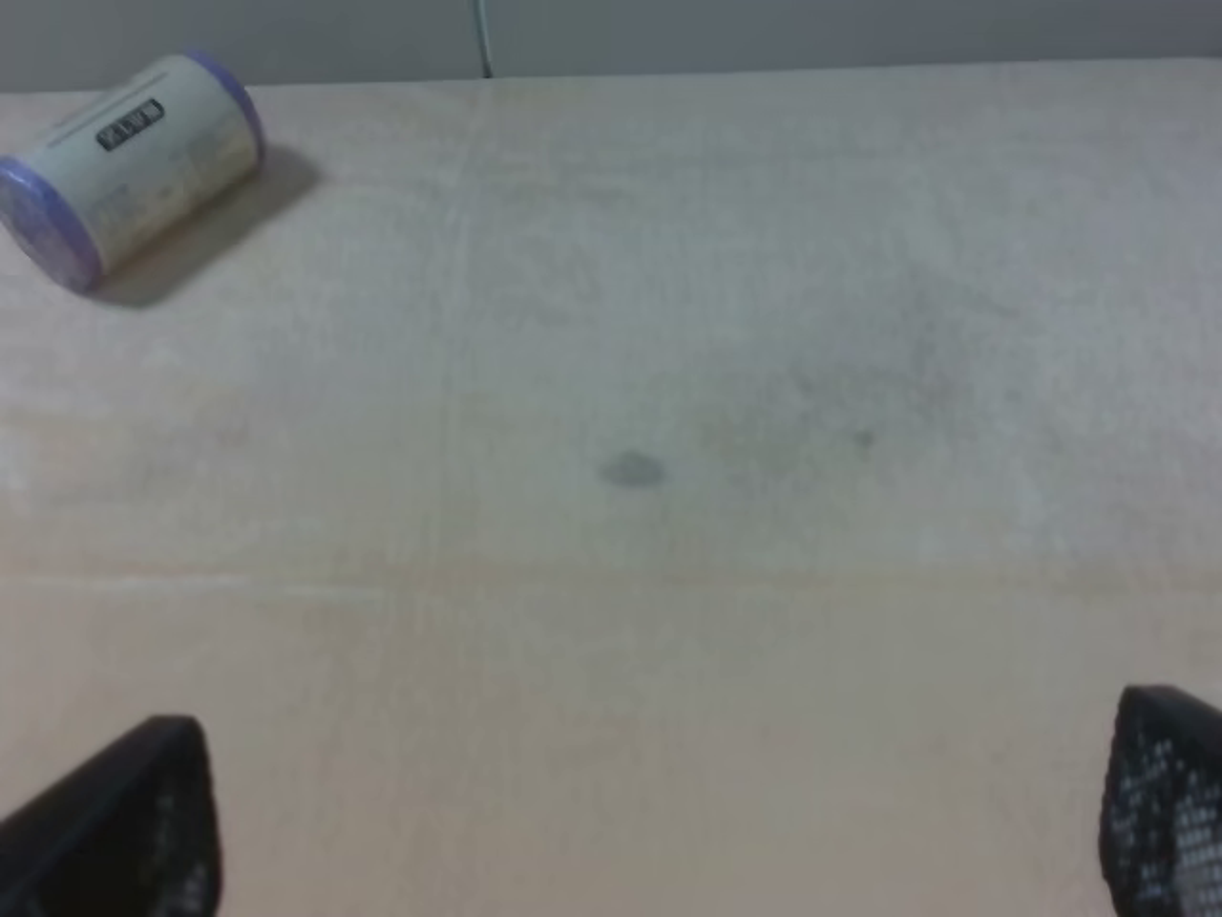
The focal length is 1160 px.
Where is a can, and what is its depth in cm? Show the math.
Position in the image: (146, 153)
Endpoints: (18, 241), (241, 84)
Apparent size = √((241 − 18)² + (241 − 84)²) = 273 px
Actual size ≈ 12.8 cm
Depth = focal length × actual size / apparent size = 1160 × 12.8 / 273 = 54.4 cm
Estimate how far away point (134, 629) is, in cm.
43.0
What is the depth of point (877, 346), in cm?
52.0
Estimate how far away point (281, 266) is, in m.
0.56
